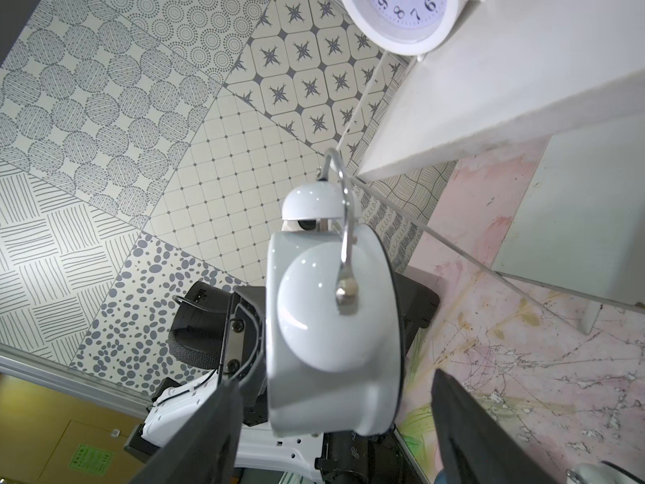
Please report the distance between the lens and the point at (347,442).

0.419 m

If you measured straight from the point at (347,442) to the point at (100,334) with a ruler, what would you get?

0.577 m

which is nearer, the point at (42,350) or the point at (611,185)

the point at (611,185)

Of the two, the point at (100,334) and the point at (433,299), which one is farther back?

the point at (100,334)

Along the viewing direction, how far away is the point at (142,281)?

0.628 m

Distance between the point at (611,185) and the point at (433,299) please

0.361 m

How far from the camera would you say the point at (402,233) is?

0.751 m

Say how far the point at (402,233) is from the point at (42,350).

0.869 m

